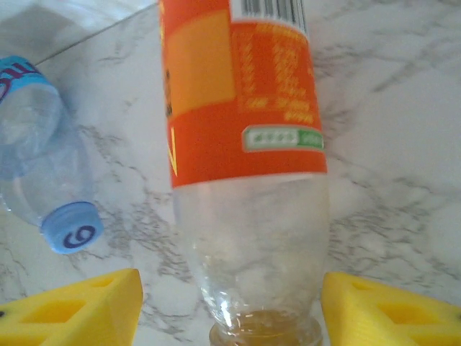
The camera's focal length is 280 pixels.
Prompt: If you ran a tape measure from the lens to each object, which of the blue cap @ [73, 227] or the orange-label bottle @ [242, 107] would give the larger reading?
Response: the blue cap

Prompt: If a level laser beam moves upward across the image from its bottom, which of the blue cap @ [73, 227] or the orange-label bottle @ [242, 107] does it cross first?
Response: the blue cap

